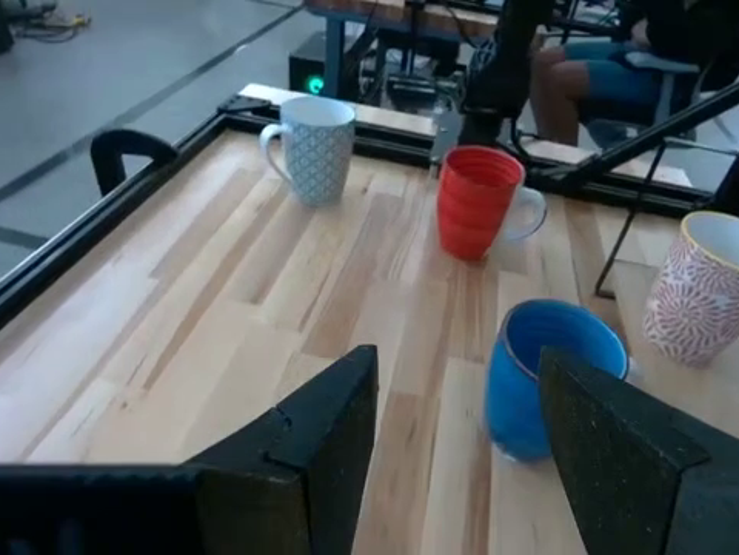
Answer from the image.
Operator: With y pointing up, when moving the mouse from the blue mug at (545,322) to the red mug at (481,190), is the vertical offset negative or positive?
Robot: positive
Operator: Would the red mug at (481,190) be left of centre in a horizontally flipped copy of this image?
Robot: yes
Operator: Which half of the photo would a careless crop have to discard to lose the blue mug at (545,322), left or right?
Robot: right
